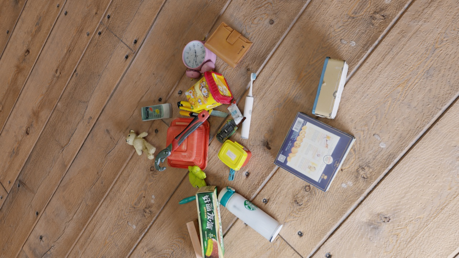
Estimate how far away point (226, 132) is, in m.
1.104
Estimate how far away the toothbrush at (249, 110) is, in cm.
109.5
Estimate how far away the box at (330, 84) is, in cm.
95.1
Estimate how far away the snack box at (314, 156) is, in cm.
99.1
